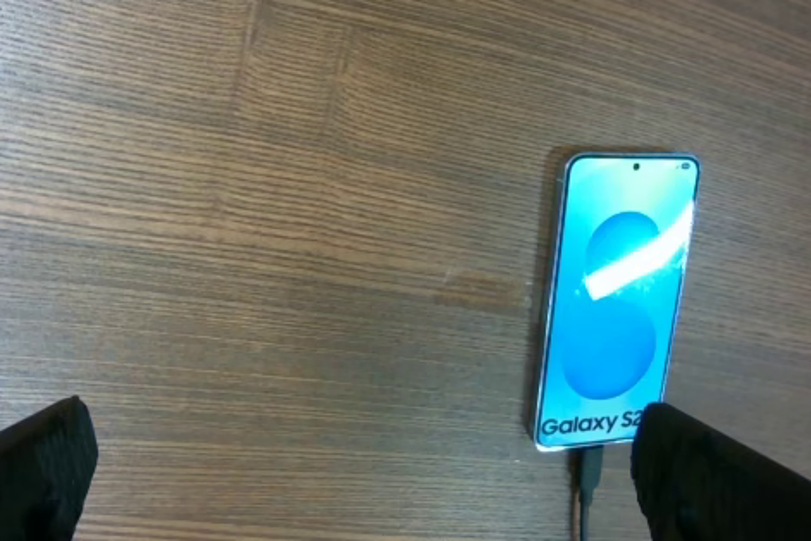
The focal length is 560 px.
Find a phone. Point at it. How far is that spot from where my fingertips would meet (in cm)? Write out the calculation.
Where the fingertips would meet: pixel (367, 430), depth ≈ 9.5 cm
Phone: pixel (631, 190), depth ≈ 25.1 cm
Forward = object depth - fingertip depth = 25.1 - 9.5 = 15.6 cm
Right of the fingertips ≈ 11.7 cm
Down from the fingertips ≈ -5.3 cm
Distance = √(forward² + right² + down²) = √(15.6² + 11.7² + (-5.3)²) = 20.2 cm
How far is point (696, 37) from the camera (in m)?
0.251
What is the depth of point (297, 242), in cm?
23.0
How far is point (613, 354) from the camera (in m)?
0.270
